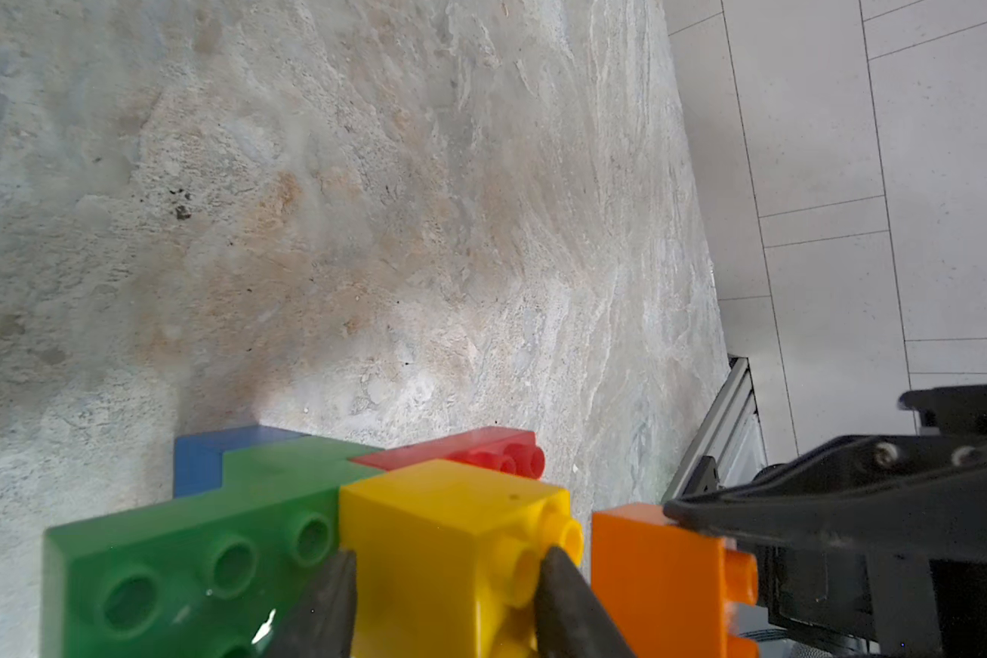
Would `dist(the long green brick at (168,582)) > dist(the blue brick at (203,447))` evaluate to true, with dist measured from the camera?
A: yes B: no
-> B: no
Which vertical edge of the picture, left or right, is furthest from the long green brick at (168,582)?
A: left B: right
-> B: right
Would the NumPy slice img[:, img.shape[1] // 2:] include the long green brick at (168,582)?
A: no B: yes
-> A: no
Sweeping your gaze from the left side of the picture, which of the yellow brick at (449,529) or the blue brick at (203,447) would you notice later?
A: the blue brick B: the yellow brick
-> B: the yellow brick
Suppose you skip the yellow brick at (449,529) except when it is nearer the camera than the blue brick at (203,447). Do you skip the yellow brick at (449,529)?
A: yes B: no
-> B: no
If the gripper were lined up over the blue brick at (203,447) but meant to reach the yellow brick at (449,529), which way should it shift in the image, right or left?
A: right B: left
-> A: right
